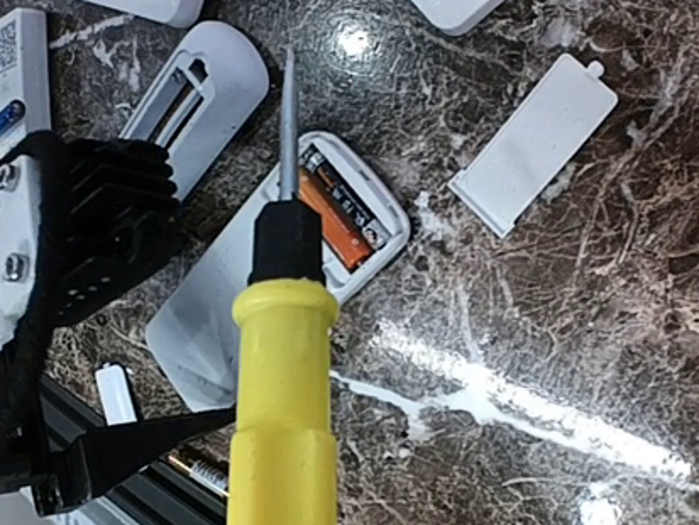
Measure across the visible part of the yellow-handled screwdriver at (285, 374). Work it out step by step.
Physical span ≈ 1.4 cm
Edge pixels: (239, 374), (327, 375)
Span in the image = sqrt((327 - 239)^2 + (375 - 374)^2) = 88 px
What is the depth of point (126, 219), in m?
0.129
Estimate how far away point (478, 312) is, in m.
0.196
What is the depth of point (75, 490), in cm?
18.0
